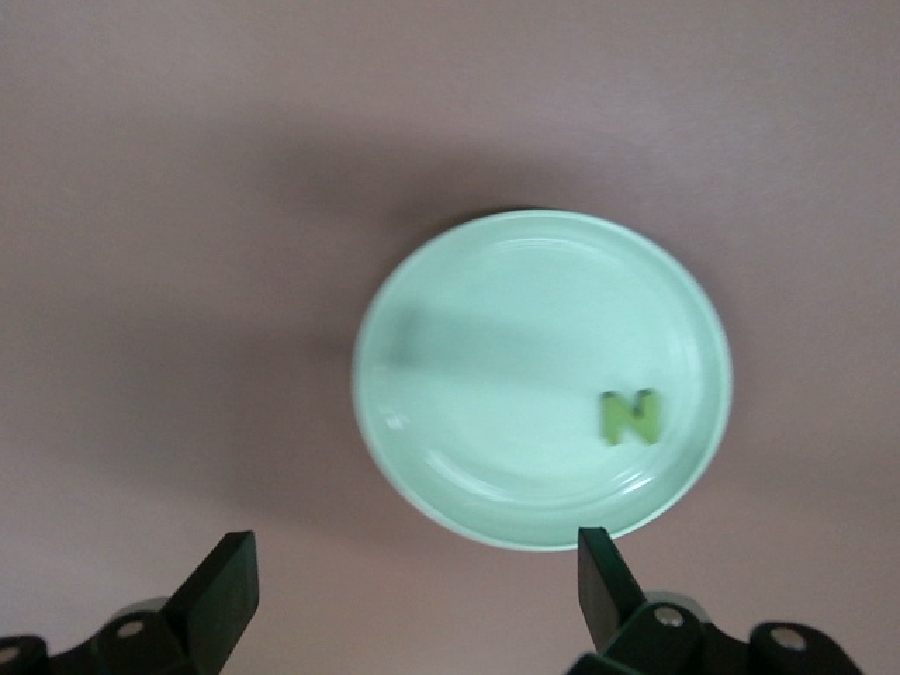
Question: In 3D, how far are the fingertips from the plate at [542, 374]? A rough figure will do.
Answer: ~164 millimeters

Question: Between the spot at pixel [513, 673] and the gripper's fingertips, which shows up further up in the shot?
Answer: the gripper's fingertips

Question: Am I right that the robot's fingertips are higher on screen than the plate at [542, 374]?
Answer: no

